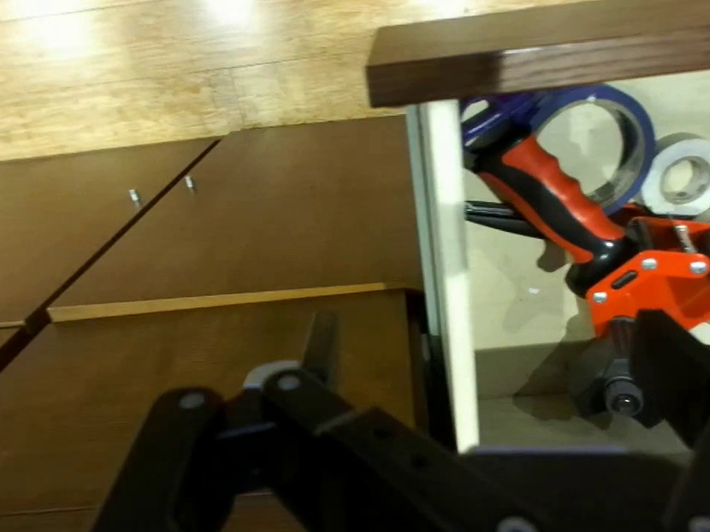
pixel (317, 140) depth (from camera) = 104.5 centimeters.
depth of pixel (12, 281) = 64.4 centimeters.
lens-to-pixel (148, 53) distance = 115.1 centimeters.
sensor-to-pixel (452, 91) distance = 21.9 centimeters.
